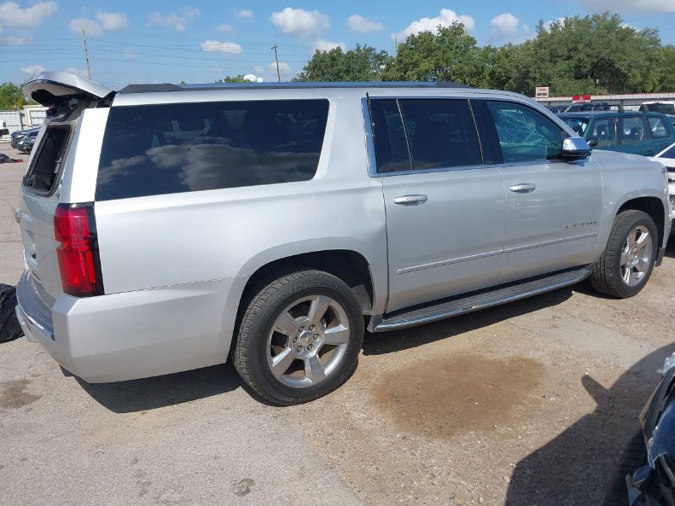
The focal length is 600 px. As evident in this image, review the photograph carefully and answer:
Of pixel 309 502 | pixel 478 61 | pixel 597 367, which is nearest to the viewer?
pixel 309 502

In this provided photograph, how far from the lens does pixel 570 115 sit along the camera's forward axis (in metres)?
10.1

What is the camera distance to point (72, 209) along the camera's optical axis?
3057 mm

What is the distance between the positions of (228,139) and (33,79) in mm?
1166

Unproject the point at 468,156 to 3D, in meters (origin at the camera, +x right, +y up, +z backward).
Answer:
(0.99, 0.73, -4.49)

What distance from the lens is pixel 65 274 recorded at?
3.11m

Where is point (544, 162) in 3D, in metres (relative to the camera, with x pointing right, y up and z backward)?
(1.69, 0.74, -4.85)

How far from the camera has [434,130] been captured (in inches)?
172

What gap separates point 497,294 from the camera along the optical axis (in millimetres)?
4679

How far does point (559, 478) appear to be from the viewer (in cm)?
304

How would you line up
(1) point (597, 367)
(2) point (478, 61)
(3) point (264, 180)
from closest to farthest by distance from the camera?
(3) point (264, 180) → (1) point (597, 367) → (2) point (478, 61)

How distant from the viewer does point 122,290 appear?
3.15 metres

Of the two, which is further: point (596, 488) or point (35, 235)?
point (35, 235)

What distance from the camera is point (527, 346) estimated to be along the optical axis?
4.64 metres

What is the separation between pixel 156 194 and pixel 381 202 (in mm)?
1427

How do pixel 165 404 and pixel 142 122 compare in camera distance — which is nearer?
pixel 142 122

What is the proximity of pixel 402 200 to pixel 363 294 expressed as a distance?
698mm

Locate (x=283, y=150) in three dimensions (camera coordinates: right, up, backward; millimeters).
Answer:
(-332, 633, -3686)

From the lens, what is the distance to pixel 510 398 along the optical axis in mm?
3857

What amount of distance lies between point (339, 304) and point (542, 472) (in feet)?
5.02

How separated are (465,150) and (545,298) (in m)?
2.05

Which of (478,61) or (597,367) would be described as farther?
(478,61)

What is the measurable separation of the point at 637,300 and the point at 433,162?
2825 mm
